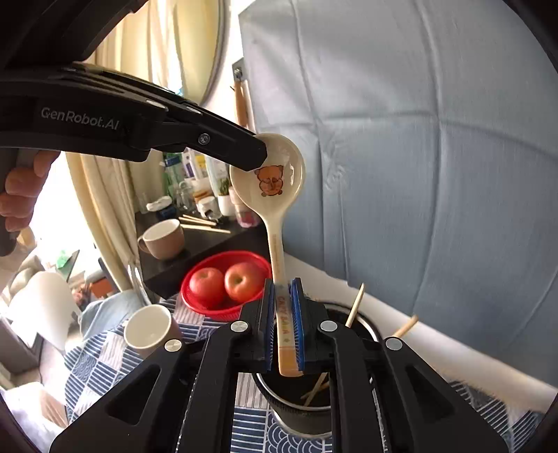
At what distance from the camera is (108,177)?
0.69 m

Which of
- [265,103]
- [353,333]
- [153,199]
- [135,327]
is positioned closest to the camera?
[353,333]

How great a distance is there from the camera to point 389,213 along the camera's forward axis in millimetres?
269

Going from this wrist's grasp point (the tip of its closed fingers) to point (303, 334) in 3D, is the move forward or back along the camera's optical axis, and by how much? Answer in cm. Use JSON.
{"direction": "back", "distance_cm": 5.1}

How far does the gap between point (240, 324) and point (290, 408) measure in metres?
0.09

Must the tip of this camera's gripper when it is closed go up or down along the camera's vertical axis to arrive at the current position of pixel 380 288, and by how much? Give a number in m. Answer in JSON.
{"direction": "down", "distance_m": 0.064}

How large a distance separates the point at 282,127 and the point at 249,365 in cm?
39.3

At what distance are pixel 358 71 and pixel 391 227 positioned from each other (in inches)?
8.73

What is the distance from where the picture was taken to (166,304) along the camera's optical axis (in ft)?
1.36

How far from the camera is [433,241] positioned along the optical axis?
225mm

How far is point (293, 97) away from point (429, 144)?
0.24 m

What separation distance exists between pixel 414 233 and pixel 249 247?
397 mm

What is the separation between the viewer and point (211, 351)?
6.4cm

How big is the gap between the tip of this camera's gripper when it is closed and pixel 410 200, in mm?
212

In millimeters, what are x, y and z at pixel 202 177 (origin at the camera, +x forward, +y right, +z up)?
(695, -262, 187)

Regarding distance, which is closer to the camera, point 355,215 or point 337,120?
point 337,120

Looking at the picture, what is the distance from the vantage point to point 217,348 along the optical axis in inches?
2.60

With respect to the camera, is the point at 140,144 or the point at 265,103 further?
the point at 265,103

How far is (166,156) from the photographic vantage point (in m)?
0.81

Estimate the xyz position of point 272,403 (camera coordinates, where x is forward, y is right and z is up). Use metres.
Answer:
(0.119, -0.004, -0.125)

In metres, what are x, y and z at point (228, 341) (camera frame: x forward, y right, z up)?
(0.070, -0.018, -0.040)

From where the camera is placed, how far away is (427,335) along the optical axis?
26.4cm

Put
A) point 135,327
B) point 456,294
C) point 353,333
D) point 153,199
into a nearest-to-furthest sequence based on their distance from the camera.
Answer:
point 353,333 < point 456,294 < point 135,327 < point 153,199

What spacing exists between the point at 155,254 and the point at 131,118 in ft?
1.57

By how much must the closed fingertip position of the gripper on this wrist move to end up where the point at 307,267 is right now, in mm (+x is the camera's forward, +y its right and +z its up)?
(357, 67, -47)

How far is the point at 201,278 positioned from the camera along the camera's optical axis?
15.21 inches

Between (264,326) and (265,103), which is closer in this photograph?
(264,326)
